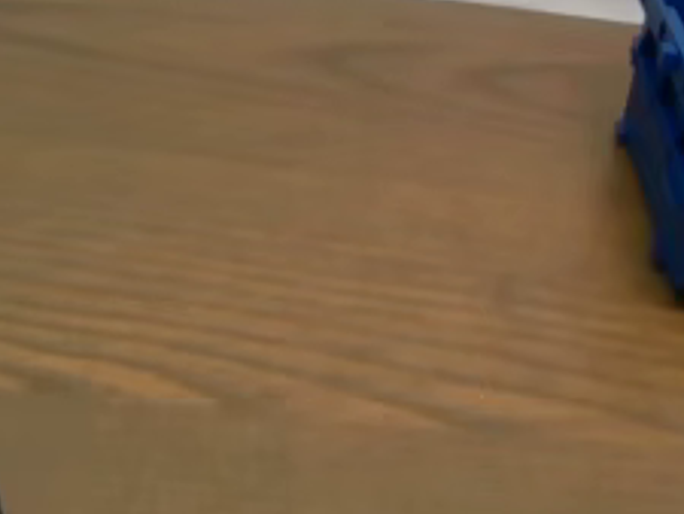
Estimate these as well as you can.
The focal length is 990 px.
Prompt: please estimate depth for the surface at [168, 323]
[a] 0.22 m [b] 0.36 m
Response: b

Prompt: closer to camera: the surface at [676, 442] or the surface at [408, 293]?
[a] the surface at [408, 293] [b] the surface at [676, 442]
Response: b

Prompt: Which is the more distant of the surface at [53, 220] and the surface at [670, 497]?
[a] the surface at [670, 497] [b] the surface at [53, 220]
Response: b

Prompt: Could you estimate how far the surface at [639, 16] is from the camera?
[a] 0.59 m [b] 1.29 m
Response: a

Prompt: How far does the camera sit from the surface at [226, 68]?
[a] 2.15 m [b] 0.51 m [c] 0.25 m [d] 1.05 m
Response: b

